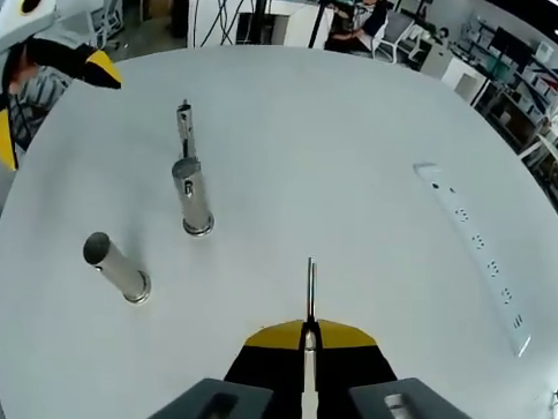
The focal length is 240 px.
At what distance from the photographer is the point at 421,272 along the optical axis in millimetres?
199

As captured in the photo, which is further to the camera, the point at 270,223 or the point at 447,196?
the point at 447,196

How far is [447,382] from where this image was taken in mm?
134

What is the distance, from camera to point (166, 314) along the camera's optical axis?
15.0 cm

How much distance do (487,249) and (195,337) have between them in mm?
342

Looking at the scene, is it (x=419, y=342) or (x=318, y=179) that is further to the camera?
(x=318, y=179)

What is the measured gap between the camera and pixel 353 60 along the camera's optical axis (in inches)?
21.30

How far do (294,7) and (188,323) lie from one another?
2.075 m

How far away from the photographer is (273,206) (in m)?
0.220

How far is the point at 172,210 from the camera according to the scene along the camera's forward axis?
20.0 cm

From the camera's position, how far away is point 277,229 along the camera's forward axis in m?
0.206

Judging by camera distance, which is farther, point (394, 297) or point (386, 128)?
point (386, 128)

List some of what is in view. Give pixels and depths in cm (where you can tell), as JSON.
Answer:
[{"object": "cotter pin", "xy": [309, 289]}, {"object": "bare pin", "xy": [118, 264], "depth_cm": 11.5}]

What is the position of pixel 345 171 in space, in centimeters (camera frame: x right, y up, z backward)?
(7.3, 4.3, -26.3)

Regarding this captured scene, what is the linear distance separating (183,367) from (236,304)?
62 millimetres

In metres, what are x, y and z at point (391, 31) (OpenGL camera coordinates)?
(1.060, 1.764, -1.740)

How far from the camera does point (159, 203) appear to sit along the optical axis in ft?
0.663

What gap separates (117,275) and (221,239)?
3.62 inches
